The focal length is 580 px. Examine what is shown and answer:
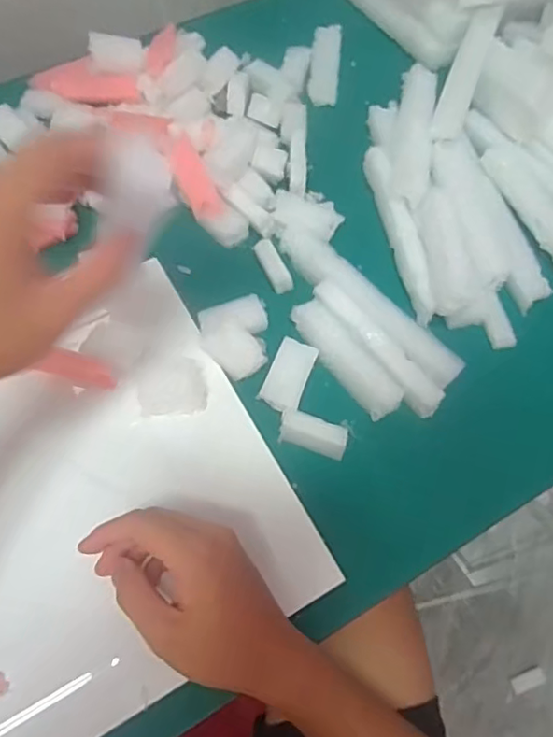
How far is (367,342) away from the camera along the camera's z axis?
44.7 centimetres

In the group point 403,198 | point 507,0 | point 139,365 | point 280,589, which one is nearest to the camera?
point 280,589

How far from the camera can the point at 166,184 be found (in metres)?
0.508

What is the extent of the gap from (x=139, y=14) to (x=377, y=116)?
1.000 feet

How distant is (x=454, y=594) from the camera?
110.4cm

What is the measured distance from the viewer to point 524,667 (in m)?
1.048

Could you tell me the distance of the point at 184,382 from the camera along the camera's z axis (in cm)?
44.0

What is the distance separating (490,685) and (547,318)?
0.843 meters

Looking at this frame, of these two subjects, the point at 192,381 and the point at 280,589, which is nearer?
the point at 280,589

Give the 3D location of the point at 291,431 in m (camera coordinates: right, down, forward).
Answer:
(0.012, 0.046, 0.425)

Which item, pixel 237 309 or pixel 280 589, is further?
pixel 237 309

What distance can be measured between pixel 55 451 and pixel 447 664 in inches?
36.70

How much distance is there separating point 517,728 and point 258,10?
3.866 ft

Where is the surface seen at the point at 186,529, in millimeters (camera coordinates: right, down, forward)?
(-53, 95, 343)

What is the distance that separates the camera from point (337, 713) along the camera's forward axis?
1.074ft

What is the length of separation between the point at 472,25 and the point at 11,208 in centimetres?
50.6

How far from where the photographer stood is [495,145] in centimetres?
52.1

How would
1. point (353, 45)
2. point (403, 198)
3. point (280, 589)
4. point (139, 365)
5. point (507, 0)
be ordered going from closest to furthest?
1. point (280, 589)
2. point (139, 365)
3. point (403, 198)
4. point (507, 0)
5. point (353, 45)

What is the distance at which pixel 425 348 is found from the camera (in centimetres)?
44.5

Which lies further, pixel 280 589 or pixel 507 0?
pixel 507 0

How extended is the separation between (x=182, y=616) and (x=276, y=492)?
0.366 feet

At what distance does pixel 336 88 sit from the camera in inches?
23.33

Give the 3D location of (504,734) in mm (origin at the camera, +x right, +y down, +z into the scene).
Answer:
(398, 638, 1002)
